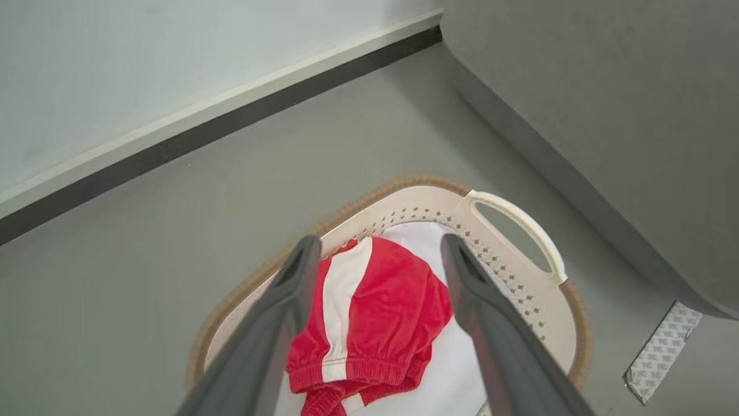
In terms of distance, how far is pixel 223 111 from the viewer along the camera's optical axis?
17.85 inches

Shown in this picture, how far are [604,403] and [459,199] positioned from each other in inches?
12.72

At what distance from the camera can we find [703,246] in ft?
0.93

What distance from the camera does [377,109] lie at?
535mm

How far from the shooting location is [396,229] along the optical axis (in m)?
0.35

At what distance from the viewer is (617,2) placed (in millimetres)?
258

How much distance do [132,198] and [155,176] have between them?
0.147 ft

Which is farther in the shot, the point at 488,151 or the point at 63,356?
the point at 488,151

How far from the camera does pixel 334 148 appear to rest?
0.49 meters

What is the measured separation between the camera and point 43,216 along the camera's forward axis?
1.307 ft

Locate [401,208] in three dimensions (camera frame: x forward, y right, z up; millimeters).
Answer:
(325, 35, -1)

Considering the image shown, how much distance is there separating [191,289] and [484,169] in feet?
1.51

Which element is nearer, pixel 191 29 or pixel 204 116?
pixel 191 29

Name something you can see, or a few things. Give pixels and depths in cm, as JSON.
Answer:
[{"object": "patterned strip", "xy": [661, 348], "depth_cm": 37.0}, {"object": "cream basket", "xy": [516, 219], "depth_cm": 26.1}]

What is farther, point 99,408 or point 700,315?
point 700,315

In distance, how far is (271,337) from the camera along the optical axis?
6.8cm

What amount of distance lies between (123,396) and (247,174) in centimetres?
31.6

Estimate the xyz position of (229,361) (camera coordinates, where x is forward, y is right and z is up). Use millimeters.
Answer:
(60, -29, -32)
